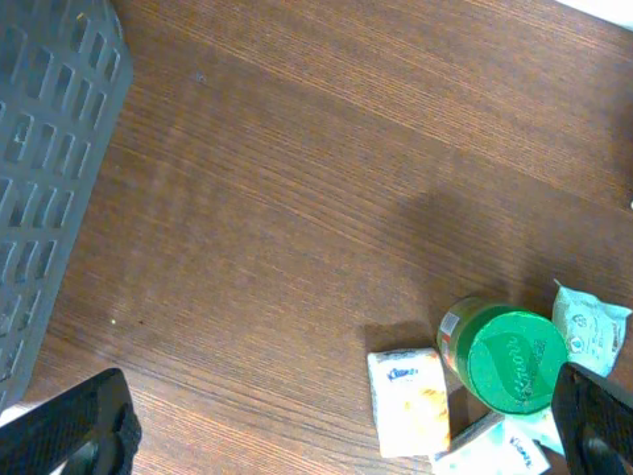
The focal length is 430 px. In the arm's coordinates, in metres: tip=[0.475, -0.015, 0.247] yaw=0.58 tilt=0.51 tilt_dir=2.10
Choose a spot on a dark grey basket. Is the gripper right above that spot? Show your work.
Dark grey basket: at (29, 70)
Spot straight below the gripper: (335, 298)
Offset right in the image ≈ -0.166 m
Offset up in the image ≈ 0.130 m
Image right, in the arm's axes = (cos(yaw), sin(yaw)) = (cos(0.58), sin(0.58)) = (0.836, 0.548)
Image up, in the arm's axes = (-sin(yaw), cos(yaw)) = (-0.548, 0.836)
Move = offset right * image right + offset up * image up = -0.166 * (0.836, 0.548) + 0.130 * (-0.548, 0.836) = (-0.210, 0.018) m
Goal = tip + move = (0.475, -0.015) + (-0.210, 0.018) = (0.265, 0.003) m
Length of the move = sqrt((-0.210)^2 + 0.018^2) = 0.211 m
Lined up (within 0.02 m)? 0.211 >= 0.02, so no
